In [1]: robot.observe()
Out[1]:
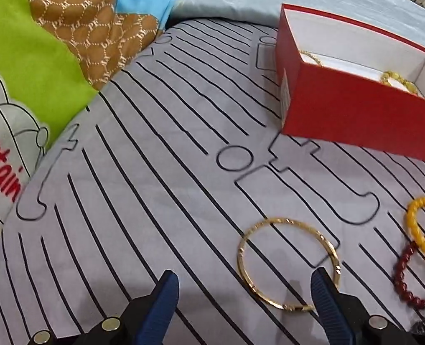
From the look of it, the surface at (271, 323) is 11.5 centimetres from the camera.
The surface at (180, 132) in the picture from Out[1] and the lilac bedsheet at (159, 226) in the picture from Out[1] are 7.9 centimetres apart.
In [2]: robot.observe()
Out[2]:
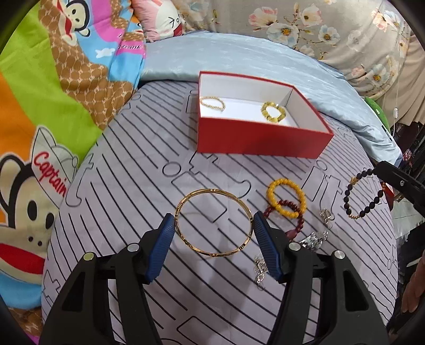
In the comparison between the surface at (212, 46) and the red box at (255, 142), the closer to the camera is the red box at (255, 142).
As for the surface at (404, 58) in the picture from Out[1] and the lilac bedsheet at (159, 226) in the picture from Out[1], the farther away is the surface at (404, 58) in the picture from Out[1].
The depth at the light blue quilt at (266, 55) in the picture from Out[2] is 58.4 centimetres.
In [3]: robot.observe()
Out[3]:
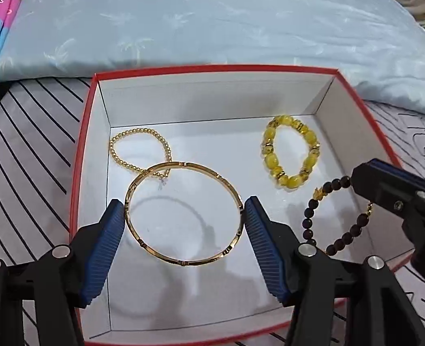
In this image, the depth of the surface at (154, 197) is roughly 19.0 centimetres.
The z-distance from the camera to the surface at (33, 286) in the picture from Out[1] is 12.3 centimetres.
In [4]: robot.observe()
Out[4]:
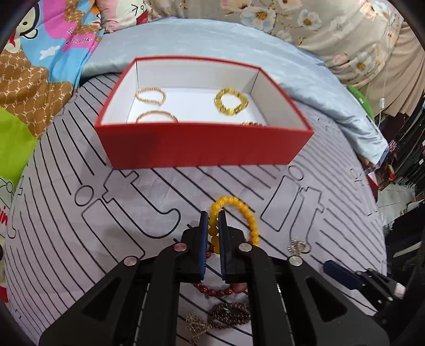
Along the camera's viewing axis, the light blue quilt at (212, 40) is 41.5 centimetres out.
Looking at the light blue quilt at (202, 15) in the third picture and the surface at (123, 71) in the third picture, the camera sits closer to the surface at (123, 71) in the third picture.
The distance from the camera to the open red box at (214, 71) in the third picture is 18.7 centimetres.
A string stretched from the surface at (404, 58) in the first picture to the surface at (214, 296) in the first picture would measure 37.7 centimetres.
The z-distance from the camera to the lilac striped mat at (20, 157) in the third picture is 18.3 centimetres.
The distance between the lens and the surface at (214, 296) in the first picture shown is 12.4 centimetres.
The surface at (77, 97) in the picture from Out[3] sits 22.8 centimetres from the camera.
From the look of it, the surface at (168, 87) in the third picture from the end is 35.7 centimetres from the camera.
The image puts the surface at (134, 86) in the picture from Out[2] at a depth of 34.8 centimetres.
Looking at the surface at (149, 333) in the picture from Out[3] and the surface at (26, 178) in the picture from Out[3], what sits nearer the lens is the surface at (149, 333) in the picture from Out[3].
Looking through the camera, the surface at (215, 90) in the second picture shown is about 33.1 centimetres away.
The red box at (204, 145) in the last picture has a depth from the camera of 15.1 centimetres.
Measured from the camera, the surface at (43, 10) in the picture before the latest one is 26.0 centimetres away.
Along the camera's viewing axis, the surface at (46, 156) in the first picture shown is 19.1 centimetres out.
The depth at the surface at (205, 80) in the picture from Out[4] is 26.1 centimetres.
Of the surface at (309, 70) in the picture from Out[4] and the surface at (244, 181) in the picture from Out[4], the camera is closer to the surface at (244, 181) in the picture from Out[4].
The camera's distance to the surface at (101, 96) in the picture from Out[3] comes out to 18.1 centimetres.
